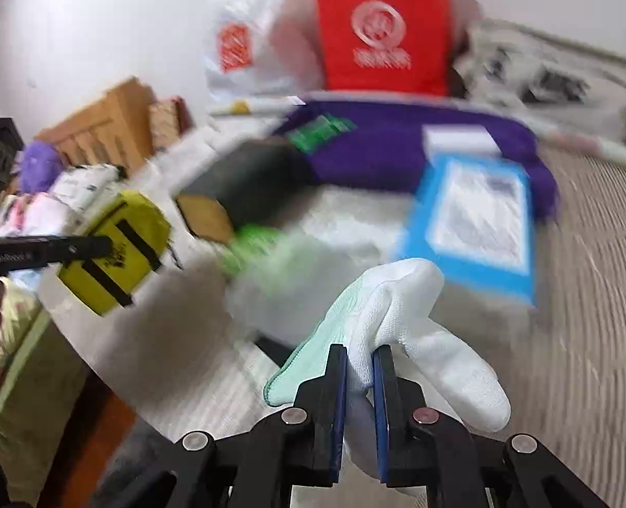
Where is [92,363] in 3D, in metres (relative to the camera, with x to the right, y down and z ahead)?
(-0.221, 0.100, 0.244)

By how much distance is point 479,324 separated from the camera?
0.18m

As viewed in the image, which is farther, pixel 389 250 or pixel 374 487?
pixel 389 250

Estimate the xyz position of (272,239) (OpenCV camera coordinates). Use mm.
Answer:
(-34, -12, 270)

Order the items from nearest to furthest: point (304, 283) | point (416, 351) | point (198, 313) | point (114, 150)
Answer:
point (416, 351) → point (304, 283) → point (198, 313) → point (114, 150)

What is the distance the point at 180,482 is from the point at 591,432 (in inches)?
9.20

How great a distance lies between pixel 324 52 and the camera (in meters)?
0.52

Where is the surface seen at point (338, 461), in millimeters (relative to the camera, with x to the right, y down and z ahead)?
(4, 49, 64)

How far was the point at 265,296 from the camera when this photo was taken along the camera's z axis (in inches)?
9.00

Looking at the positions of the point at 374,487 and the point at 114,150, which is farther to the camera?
the point at 114,150

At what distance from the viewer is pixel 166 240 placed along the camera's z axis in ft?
0.86

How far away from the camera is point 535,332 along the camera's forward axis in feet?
0.61

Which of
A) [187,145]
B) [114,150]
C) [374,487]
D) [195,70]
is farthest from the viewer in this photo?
[114,150]

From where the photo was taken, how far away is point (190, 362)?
230 mm

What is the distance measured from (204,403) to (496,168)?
0.30m

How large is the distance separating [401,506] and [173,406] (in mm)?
172

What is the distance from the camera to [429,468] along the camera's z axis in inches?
2.26

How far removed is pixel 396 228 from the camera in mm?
266

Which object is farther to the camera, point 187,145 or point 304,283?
point 187,145

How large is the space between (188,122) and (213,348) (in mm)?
919

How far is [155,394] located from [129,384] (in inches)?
1.29

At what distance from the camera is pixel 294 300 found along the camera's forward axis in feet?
0.76

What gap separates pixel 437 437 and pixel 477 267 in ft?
0.43
